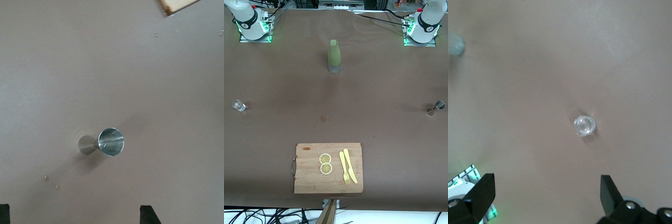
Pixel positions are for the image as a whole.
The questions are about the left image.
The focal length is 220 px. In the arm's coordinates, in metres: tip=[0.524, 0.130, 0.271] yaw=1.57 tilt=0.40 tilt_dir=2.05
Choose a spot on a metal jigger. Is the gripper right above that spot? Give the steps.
Metal jigger: at (102, 142)
Spot straight below the gripper: (34, 170)
Offset right in the picture ~ 0.109 m
Offset up in the picture ~ 0.051 m
Picture right, in the arm's axes = (cos(yaw), sin(yaw)) = (cos(1.57), sin(1.57)) = (0.001, 1.000)
Picture up, in the arm's axes = (-sin(yaw), cos(yaw)) = (-1.000, 0.001)
Move = offset right * picture right + offset up * picture up = 0.109 * (0.001, 1.000) + 0.051 * (-1.000, 0.001) = (-0.051, 0.109) m
Target = tip + move = (0.524, 0.130) + (-0.051, 0.109) = (0.473, 0.239) m
Distance to move = sqrt((-0.051)**2 + 0.109**2) = 0.120 m
Lined up (within 0.02 m)? 0.120 >= 0.02, so no
